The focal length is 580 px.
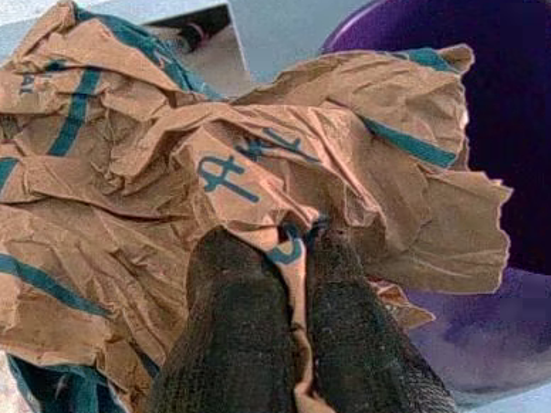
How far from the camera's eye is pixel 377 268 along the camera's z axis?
0.395ft

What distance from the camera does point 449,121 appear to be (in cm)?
12.2

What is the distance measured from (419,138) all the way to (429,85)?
1.1cm

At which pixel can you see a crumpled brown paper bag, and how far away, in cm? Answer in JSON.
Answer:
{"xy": [200, 165], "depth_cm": 9.8}

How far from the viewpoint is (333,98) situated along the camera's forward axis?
0.125 meters

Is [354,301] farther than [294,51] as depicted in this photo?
No

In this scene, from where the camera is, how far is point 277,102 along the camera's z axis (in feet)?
0.439

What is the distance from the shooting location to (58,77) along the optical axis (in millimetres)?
131

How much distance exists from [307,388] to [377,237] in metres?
0.057

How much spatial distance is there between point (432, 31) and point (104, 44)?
0.394m

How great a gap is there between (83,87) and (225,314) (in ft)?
0.274

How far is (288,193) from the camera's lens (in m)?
0.105

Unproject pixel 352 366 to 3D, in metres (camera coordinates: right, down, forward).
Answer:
(0.008, 0.017, 0.063)

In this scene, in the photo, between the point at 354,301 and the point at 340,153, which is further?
the point at 340,153

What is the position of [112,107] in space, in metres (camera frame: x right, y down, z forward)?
(-0.036, -0.022, 0.124)

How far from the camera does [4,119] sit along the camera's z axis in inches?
5.06

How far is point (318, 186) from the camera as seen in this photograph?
0.106 meters
